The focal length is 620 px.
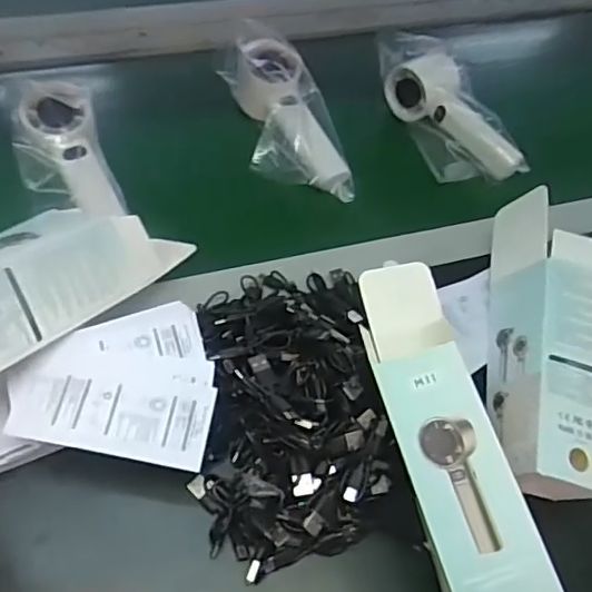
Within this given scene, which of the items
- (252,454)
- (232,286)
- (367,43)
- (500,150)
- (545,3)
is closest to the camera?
(252,454)

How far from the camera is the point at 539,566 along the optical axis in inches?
13.77

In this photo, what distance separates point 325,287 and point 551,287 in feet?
0.565

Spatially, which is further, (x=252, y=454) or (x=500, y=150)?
(x=500, y=150)

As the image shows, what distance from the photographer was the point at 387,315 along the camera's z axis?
0.446 meters

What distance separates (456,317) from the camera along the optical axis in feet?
1.654

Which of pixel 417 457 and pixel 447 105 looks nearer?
pixel 417 457

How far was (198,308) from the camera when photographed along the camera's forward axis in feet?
1.603

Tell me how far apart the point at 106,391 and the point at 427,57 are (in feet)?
1.511

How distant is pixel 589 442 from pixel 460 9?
668 mm

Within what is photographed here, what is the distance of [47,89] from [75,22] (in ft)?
0.645

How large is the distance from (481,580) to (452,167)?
402mm

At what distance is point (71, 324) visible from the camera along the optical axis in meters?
0.404

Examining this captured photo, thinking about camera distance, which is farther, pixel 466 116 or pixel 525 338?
pixel 466 116

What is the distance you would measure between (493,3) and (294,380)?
2.264 feet

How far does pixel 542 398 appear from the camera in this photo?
411 mm

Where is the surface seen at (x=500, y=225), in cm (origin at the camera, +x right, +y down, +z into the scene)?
(17.3, -6.0, 52.7)

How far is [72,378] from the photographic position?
392mm

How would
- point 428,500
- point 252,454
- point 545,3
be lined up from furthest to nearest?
point 545,3, point 252,454, point 428,500

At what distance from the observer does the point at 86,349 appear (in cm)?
40.3

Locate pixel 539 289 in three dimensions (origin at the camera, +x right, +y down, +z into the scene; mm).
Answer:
(178, -4, 456)

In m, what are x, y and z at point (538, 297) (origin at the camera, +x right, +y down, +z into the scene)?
(0.177, 0.001, 0.455)

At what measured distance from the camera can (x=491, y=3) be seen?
2.834 feet
